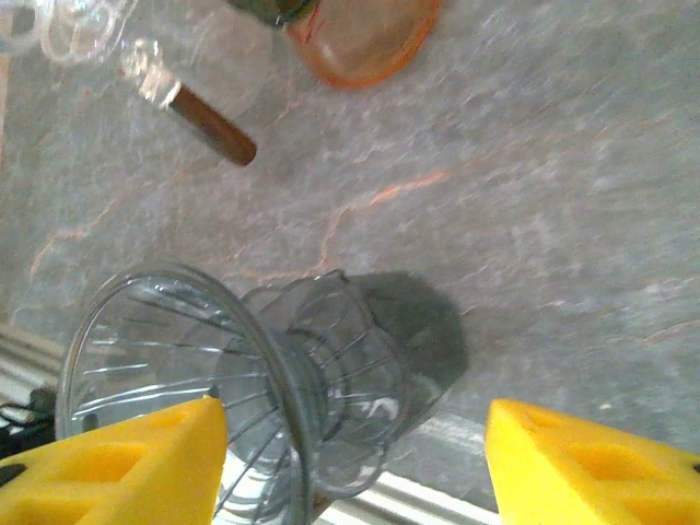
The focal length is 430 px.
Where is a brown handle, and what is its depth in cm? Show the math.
Position in the image: (224, 137)
Edge pixels: (175, 97), (252, 159)
Apparent size = sqrt((252 - 175)^2 + (159 - 97)^2) = 99 px
Physical size: about 5.9 cm
Distance from the camera = focal length * physical size / apparent size = 430 * 5.9 / 99 = 25.6 cm
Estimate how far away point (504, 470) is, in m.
0.083
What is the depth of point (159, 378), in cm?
16.1
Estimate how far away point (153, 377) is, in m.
0.160
